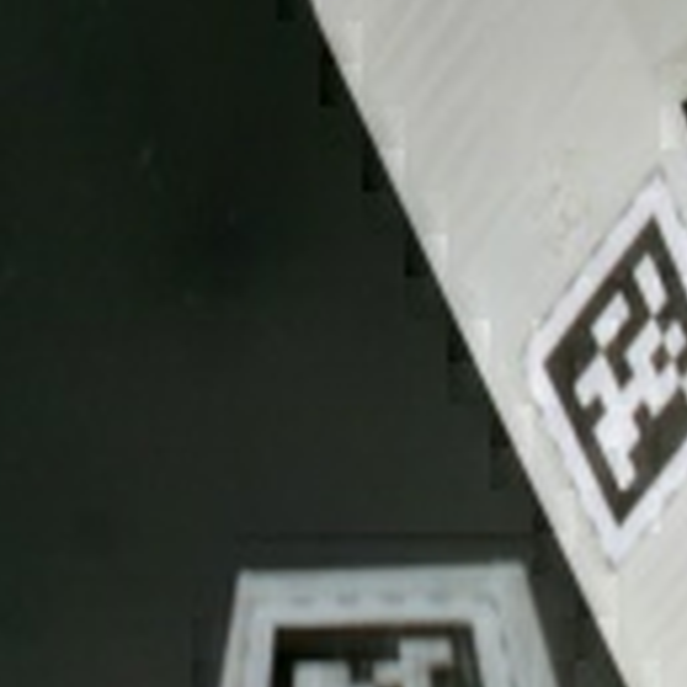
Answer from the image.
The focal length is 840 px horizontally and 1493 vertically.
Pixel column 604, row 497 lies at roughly 13.0 centimeters from the camera.
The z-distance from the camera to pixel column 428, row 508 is 15.2 centimeters.
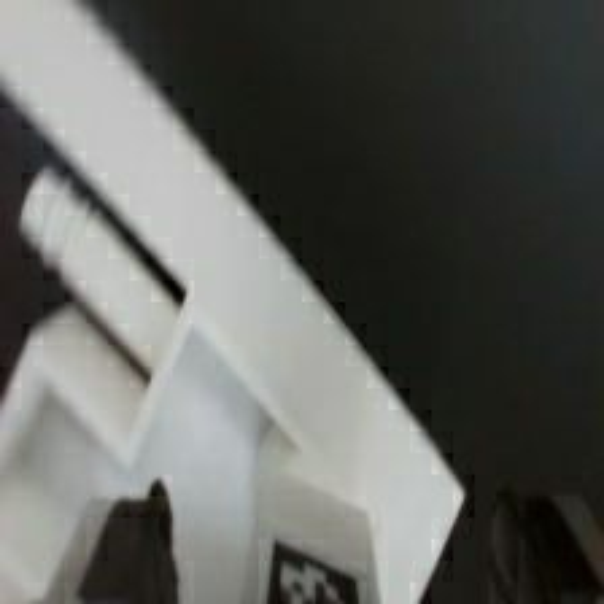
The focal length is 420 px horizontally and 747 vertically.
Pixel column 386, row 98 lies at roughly 15.2 centimeters from the camera.
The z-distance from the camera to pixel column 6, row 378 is 14.5 centimeters.
